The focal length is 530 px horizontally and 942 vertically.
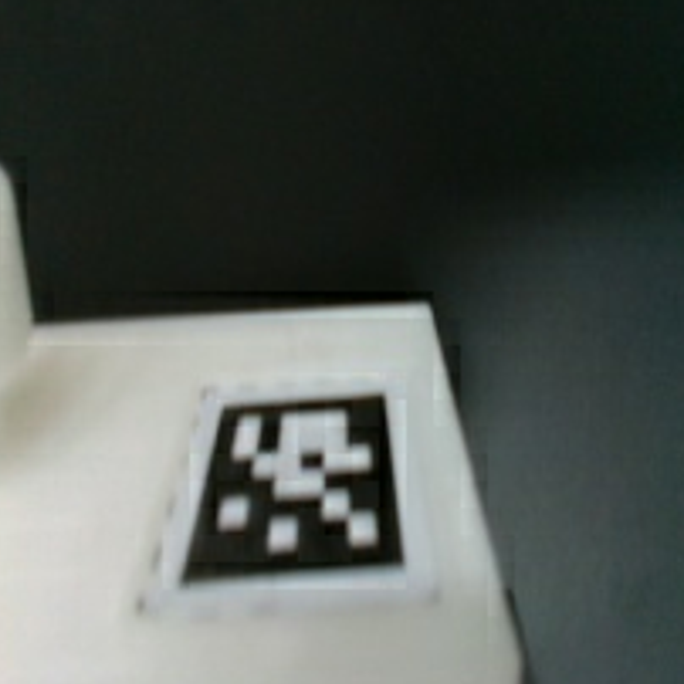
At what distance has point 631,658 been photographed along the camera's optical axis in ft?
0.353

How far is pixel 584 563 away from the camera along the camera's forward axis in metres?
0.103

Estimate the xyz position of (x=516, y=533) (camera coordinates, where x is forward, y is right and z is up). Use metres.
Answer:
(0.102, 0.033, -0.021)

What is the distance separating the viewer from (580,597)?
0.342 feet

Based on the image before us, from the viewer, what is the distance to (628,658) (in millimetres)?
108

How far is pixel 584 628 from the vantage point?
0.347 ft

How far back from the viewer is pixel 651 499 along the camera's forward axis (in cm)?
10.1

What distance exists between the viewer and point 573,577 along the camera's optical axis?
0.340 feet

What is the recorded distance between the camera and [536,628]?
10.5cm

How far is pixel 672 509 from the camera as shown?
0.102 meters
